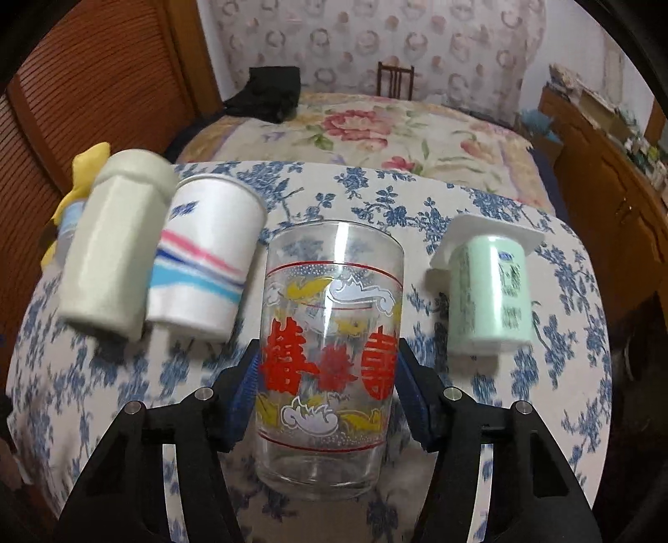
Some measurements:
Q1. How far does the camera sit from the spot at x=546, y=287?
(a) 0.15 meters
(b) 0.21 meters
A1. a

Q2. In three-dimensional space, how far apart are the spot at x=347, y=107 and the spot at x=335, y=445?
(a) 0.67 meters
(b) 3.30 meters
(c) 1.14 meters
(d) 1.93 meters
A2. c

Q3. Estimate the camera's range to the spot at x=335, y=445.
(a) 0.05 meters
(b) 0.07 meters
(c) 0.11 meters
A3. b

Q4. Say the depth of the spot at x=115, y=277.
(a) 0.25 meters
(b) 0.17 meters
(c) 0.08 meters
(d) 0.12 meters
A4. d

Q5. What's the camera depth reading for the spot at x=194, y=240?
(a) 0.12 meters
(b) 0.06 meters
A5. a

Q6. Which is the more faraway one, the spot at x=478, y=250 or the spot at x=242, y=64?
(a) the spot at x=242, y=64
(b) the spot at x=478, y=250
A6. a

Q7. what is distance of the spot at x=347, y=107 to the camera
(a) 1.60 meters
(b) 2.80 meters
(c) 0.91 meters
(d) 4.93 meters
A7. c

